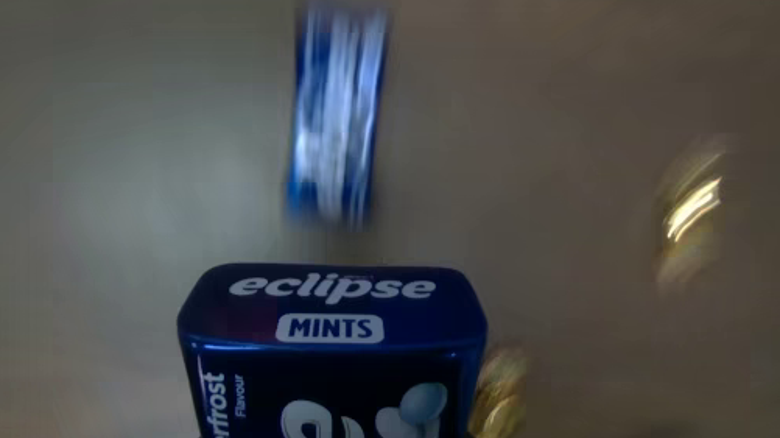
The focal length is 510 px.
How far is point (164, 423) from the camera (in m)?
0.25
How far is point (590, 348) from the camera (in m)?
0.26
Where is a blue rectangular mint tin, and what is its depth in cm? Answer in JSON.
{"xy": [333, 374], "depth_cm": 6.1}
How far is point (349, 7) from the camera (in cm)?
23.7
